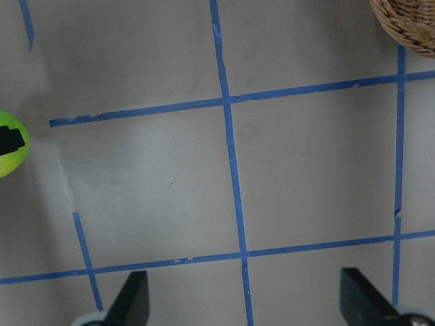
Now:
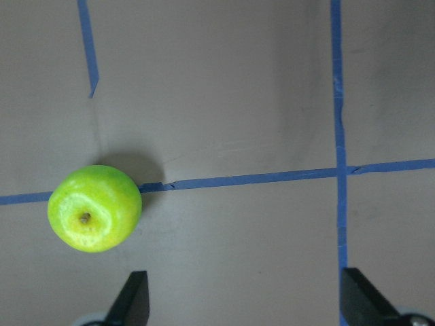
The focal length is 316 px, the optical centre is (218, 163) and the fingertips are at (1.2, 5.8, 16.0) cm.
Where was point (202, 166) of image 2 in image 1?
[119, 101]
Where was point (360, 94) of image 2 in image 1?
[234, 38]
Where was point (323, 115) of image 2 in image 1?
[208, 56]
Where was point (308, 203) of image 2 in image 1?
[203, 127]
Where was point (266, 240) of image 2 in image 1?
[174, 158]
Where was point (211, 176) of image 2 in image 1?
[127, 108]
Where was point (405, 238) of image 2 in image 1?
[280, 151]
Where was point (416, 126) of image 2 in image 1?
[280, 62]
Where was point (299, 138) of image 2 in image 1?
[191, 75]
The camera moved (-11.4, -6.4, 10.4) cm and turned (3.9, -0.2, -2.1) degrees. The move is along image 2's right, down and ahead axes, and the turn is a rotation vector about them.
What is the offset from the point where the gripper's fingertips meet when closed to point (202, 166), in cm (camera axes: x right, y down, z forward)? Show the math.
Match in image 1: (119, 101)
Lens distortion: small
Without the rotation = (119, 101) rotated by (-3.9, 0.2, 2.1) degrees = (123, 120)
Disparity in x = 123 - 202 = -79 px
Pixels from centre = 123 - 218 = -95 px
Depth = (focal length * move right - pixels from centre * move ahead) / disparity = (316 * (-11.4) - (-95) * 10.4) / (-79) = (-3602.4 - (-988)) / (-79) = -2614.4 / (-79) = 33.1 cm
Right of the camera = (x - centre x) * depth / focal length = (202 - 218) * 33.1 / 316 = -1.7 cm
Down from the camera = (y - centre y) * depth / focal length = (166 - 163) * 33.1 / 316 = 0.3 cm
Offset = (right, down, depth) - fingertips = (-1.7, 0.3, 33.1) - (1.2, 5.8, 16.0) = (-2.9, -5.5, 17.1) cm
Between the fingers? no
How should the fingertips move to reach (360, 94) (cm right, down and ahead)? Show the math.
Match in image 1: (234, 38)
Lens distortion: small
Without the rotation = (234, 38) rotated by (-3.9, 0.2, 2.1) degrees = (239, 63)
Disparity in x = 239 - 360 = -121 px
Pixels from centre = 239 - 218 = 21 px
Depth = (focal length * move right - pixels from centre * move ahead) / disparity = (316 * (-11.4) - 21 * 10.4) / (-121) = (-3602.4 - 218.4) / (-121) = -3820.8 / (-121) = 31.6 cm
Right of the camera = (x - centre x) * depth / focal length = (360 - 218) * 31.6 / 316 = 14.2 cm
Down from the camera = (y - centre y) * depth / focal length = (94 - 163) * 31.6 / 316 = -6.9 cm
Offset = (right, down, depth) - fingertips = (14.2, -6.9, 31.6) - (1.2, 5.8, 16.0) = (13.0, -12.7, 15.6) cm
Between the fingers? no
